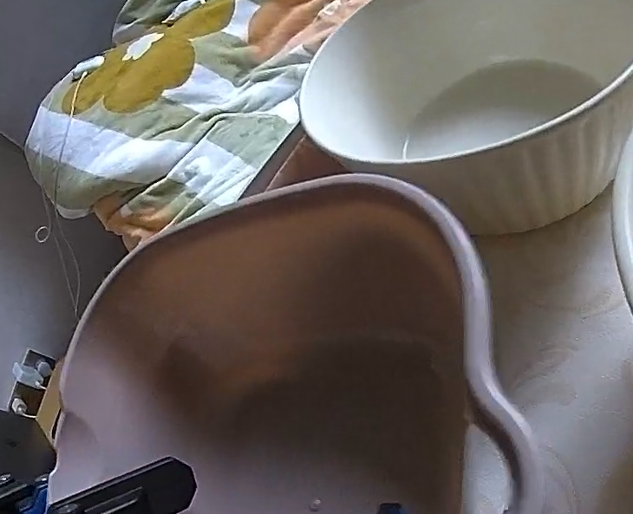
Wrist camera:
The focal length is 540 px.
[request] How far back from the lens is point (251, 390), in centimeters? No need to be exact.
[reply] 19 cm
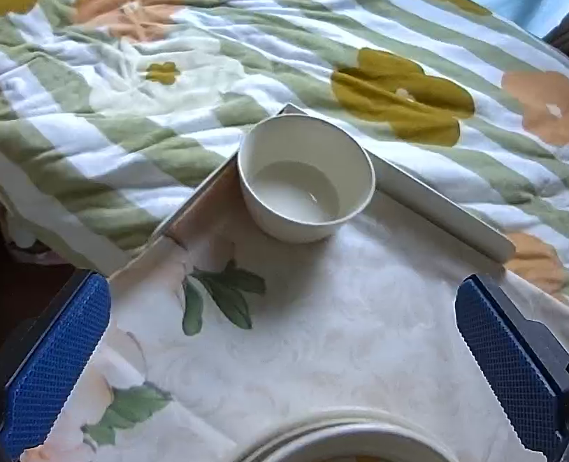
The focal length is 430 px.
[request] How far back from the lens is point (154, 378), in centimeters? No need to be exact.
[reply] 29 cm
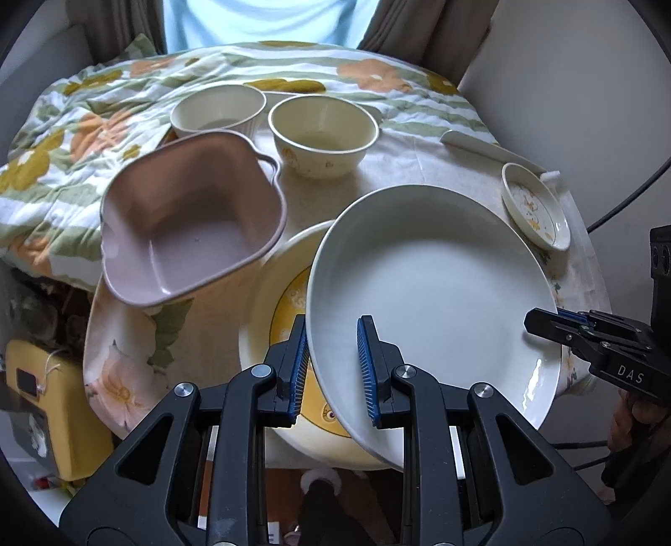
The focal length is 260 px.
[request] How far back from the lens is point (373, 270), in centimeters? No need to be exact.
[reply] 14 cm
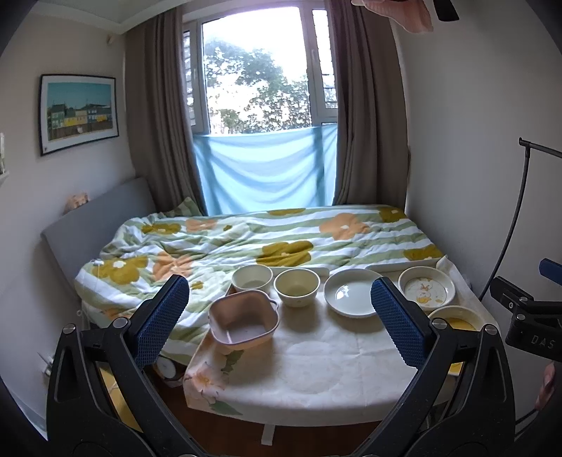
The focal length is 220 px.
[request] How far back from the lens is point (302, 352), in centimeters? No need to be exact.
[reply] 38 cm
